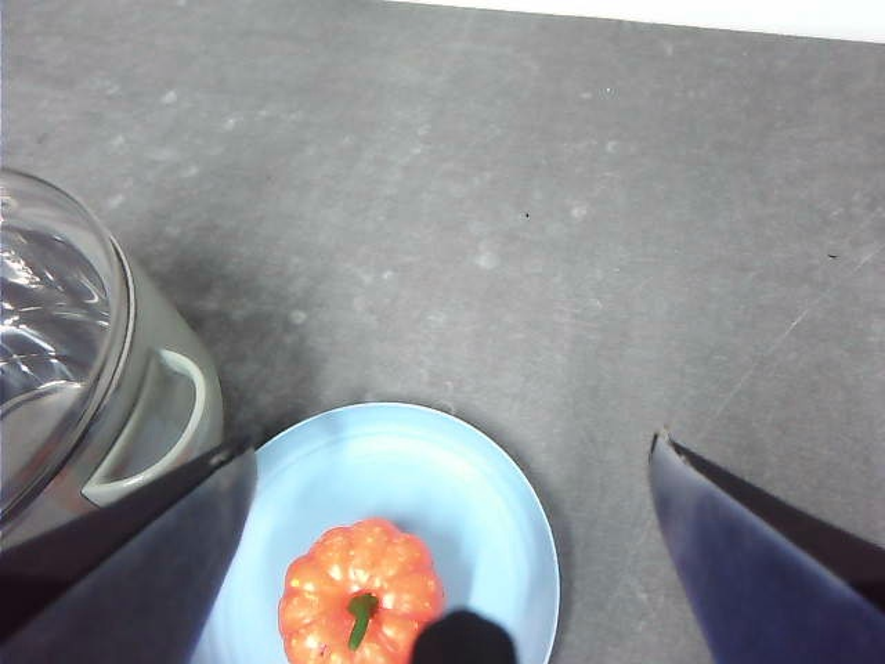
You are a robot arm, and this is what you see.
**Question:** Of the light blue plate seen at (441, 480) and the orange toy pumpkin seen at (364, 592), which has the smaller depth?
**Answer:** The orange toy pumpkin

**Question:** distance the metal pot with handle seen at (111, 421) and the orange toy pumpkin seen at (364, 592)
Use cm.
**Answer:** 13.5 cm

